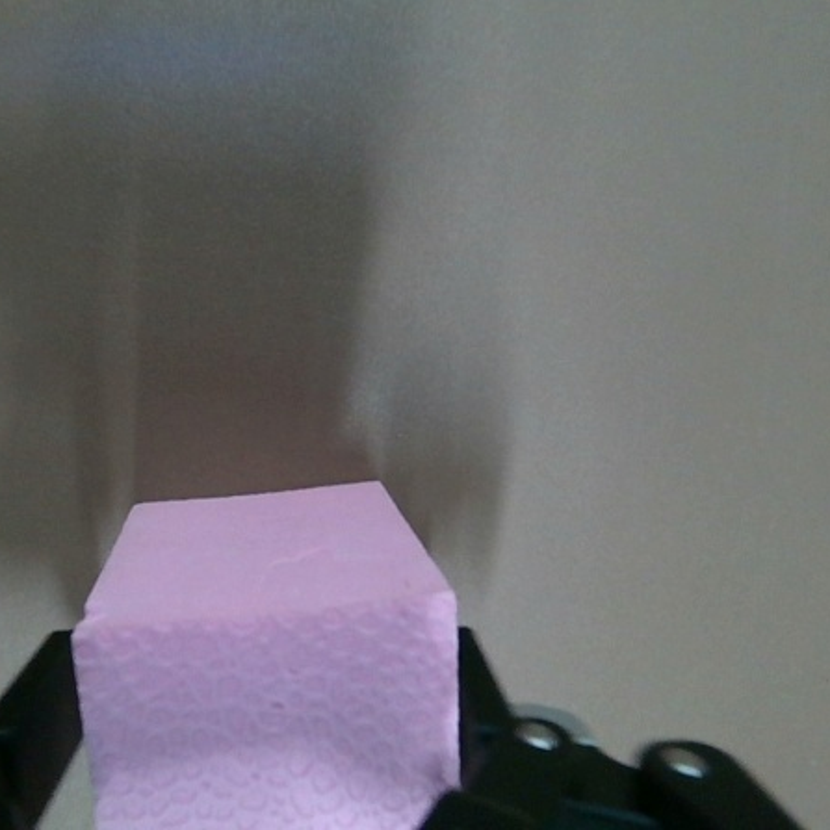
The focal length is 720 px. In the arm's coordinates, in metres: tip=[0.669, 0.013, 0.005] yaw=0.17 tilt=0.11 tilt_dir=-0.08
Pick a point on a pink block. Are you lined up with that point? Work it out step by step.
Pink block: pixel (266, 639)
Spot straight below the gripper: (263, 648)
Offset right in the picture ≈ -0.001 m
Offset up in the picture ≈ 0.031 m
Picture right, in the arm's axes = (cos(yaw), sin(yaw)) = (cos(0.17), sin(0.17)) = (0.986, 0.169)
Picture up, in the arm's axes = (-sin(yaw), cos(yaw)) = (-0.169, 0.986)
Move = offset right × picture right + offset up × picture up = -0.001 × (0.986, 0.169) + 0.031 × (-0.169, 0.986) = (-0.006, 0.030) m
New position = tip + move = (0.669, 0.013) + (-0.006, 0.030) = (0.663, 0.043) m
Length of the move = √((-0.006)² + 0.030²) = 0.031 m
Lined up (within 0.02 m)? 0.031 ≥ 0.02, so no
